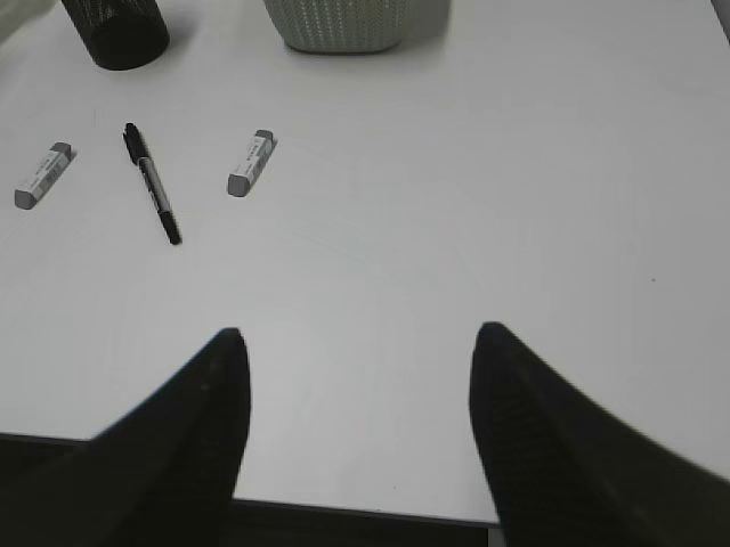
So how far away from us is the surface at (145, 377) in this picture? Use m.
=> 0.356 m
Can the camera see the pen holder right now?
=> Yep
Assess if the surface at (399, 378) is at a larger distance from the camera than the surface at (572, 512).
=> Yep
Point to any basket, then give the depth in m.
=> (335, 24), 0.490 m
